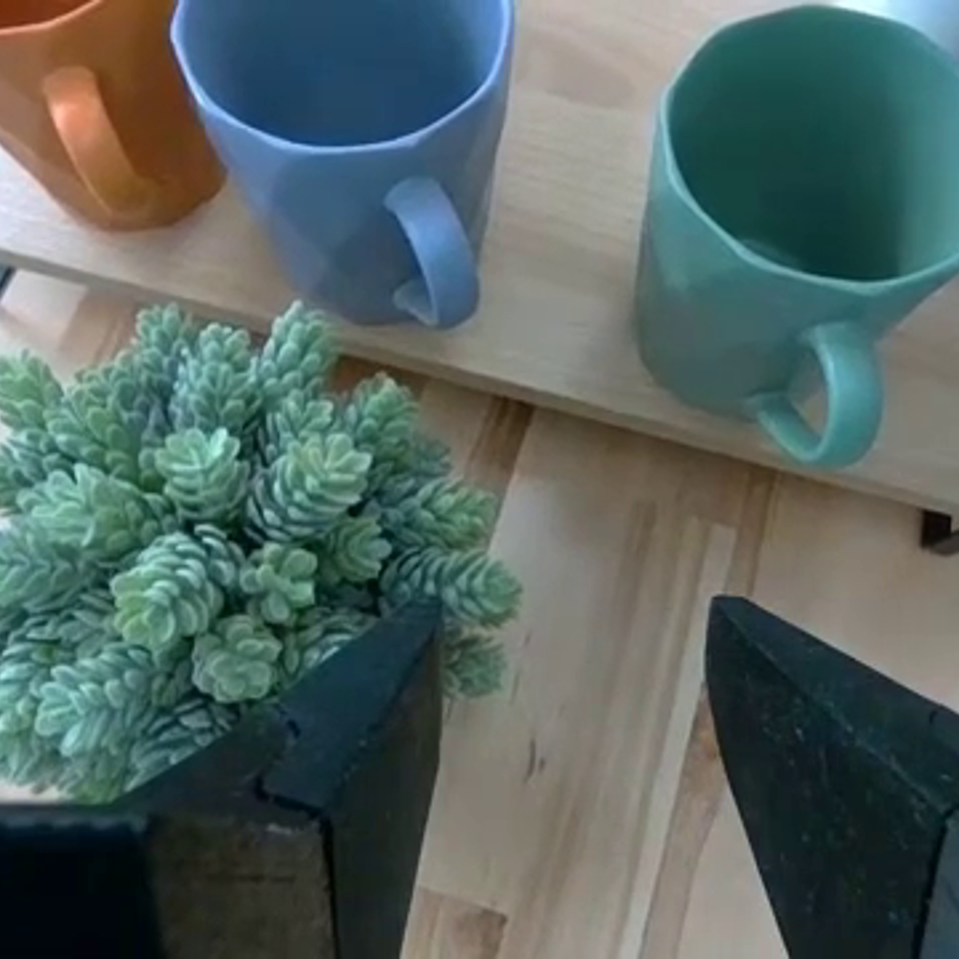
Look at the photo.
With respect to the teal-green mug at pixel (808, 217), does a leftward slide of the gripper in the camera image move it toward it or away from it?

away from it

Right or left: which direction should I push the orange mug at pixel (51, 78) to close its gap with the photo's centre line?

right

If you scatter-plot the objects' pixel coordinates on matplotlib's default y-up axes without inverting them, which of the teal-green mug at pixel (808, 217) or the spiky plant at pixel (198, 544) is plotted higher?

the spiky plant

Would the teal-green mug at pixel (808, 217) have to move leftward in the image to sit directly above or below the spiky plant at pixel (198, 544)?

yes

